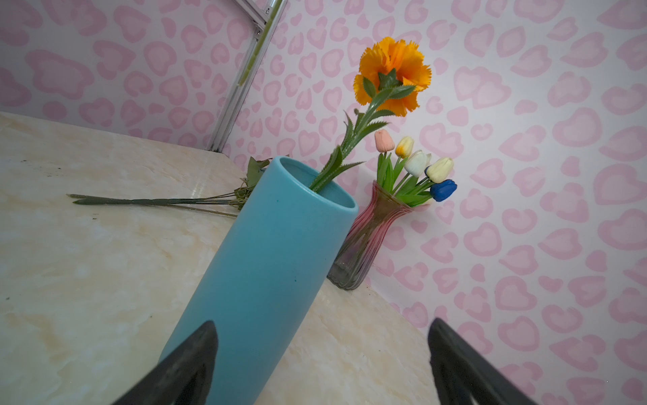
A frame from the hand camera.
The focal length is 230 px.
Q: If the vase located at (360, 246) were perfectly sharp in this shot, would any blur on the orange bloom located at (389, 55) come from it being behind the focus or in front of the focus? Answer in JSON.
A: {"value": "in front of the focus"}
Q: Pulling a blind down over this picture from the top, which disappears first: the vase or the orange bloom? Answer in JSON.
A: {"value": "the orange bloom"}
